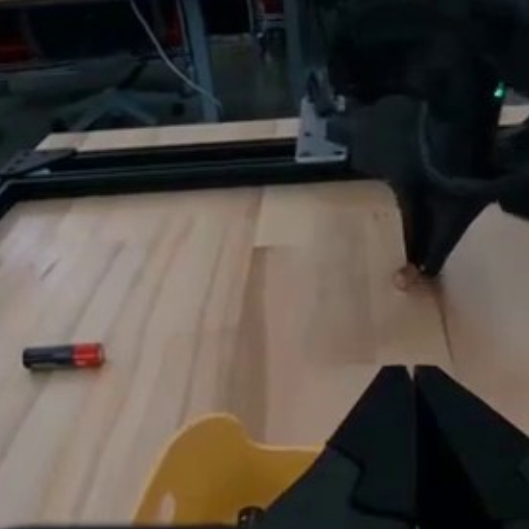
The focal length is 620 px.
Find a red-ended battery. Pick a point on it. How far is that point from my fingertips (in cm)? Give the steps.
Where the fingertips would meet: pixel (407, 396), depth ~ 11.0 cm
Red-ended battery: pixel (69, 357), depth ~ 39.6 cm
Ahead = object depth - fingertip depth = 39.6 - 11.0 = 28.6 cm
Right of the fingertips ~ -18.9 cm
Down from the fingertips ~ 2.6 cm
Distance = sqrt(ahead**2 + right**2 + down**2) = sqrt(28.6**2 + (-18.9)**2 + 2.6**2) = 34.4 cm
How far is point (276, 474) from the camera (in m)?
0.295
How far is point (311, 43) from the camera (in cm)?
274.1
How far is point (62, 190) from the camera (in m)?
0.613
